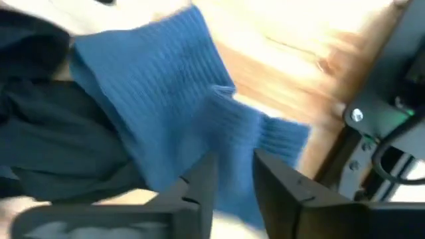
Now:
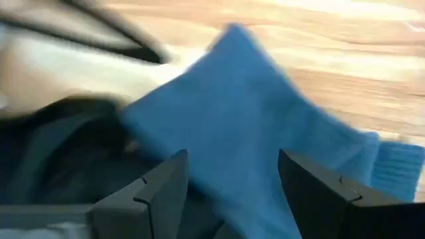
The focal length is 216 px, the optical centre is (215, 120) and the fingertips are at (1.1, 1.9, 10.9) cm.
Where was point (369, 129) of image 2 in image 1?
[261, 103]
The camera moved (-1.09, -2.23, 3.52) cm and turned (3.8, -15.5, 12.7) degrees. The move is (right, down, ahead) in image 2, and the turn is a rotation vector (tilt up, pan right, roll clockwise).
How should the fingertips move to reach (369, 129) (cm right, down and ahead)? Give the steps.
Same point in image 1: (261, 103)
Lens distortion: small
Corrected for the turn = (261, 103) rotated by (-3.8, 15.5, -12.7) degrees = (323, 99)
Shift in x = 323 - 369 = -46 px
Pixels from centre = 323 - 215 = 108 px
Depth = (focal length * move right - pixels from centre * move ahead) / shift = (216 * (-1.09) - 108 * 3.52) / (-46) = (-235.44 - 380.16) / (-46) = -615.6 / (-46) = 13.4 cm
Right of the camera: about 9.7 cm
Down from the camera: about 0.6 cm
From the fingertips = (right, down, depth) - fingertips = (9.7, 0.6, 13.4) - (1.1, 1.9, 10.9) = (8.6, -1.3, 2.5) cm
Is that point where the fingertips would close? no
